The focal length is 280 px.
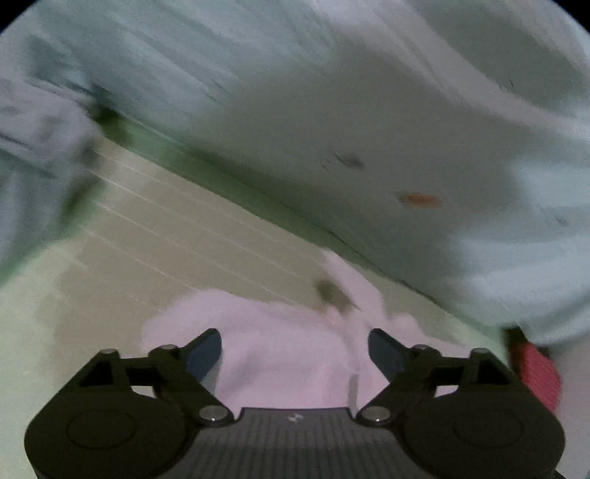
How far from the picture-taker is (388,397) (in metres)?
0.06

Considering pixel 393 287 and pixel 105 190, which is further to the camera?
pixel 393 287

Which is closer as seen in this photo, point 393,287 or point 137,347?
point 137,347

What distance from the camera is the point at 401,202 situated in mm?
314

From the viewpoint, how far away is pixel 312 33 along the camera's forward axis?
178 millimetres

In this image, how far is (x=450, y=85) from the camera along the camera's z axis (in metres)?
0.17

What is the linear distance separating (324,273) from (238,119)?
9.62 inches

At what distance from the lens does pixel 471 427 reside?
4.3 cm

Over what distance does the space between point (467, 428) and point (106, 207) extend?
0.41 metres

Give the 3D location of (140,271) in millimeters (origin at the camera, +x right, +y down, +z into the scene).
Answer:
(-171, 12, 284)

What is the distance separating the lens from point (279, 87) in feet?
0.77

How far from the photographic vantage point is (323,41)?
0.18 metres

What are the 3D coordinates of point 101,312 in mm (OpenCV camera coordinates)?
(-198, 55, 237)

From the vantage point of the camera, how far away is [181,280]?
0.30 m

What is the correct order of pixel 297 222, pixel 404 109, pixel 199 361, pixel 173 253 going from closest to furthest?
pixel 199 361 < pixel 404 109 < pixel 173 253 < pixel 297 222

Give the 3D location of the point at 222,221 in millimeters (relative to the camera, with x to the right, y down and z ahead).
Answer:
(-91, -54, 372)

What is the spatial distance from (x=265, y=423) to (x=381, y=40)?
0.27 meters

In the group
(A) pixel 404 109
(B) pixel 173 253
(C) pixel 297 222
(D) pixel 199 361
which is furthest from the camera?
(C) pixel 297 222

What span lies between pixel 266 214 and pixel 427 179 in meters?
0.24

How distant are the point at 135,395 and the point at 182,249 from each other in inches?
11.18

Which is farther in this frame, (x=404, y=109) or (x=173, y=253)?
(x=173, y=253)

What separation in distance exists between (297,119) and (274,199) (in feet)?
0.55

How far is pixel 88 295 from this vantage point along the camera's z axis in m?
0.24
